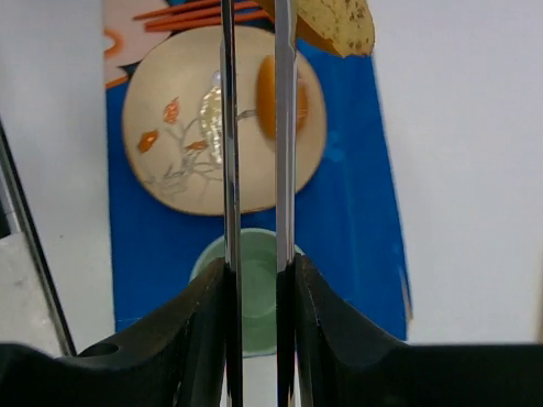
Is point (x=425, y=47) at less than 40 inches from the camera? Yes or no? Yes.
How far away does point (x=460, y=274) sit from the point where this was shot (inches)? Approx. 16.9 inches.
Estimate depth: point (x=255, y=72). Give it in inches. Approx. 17.4 inches.
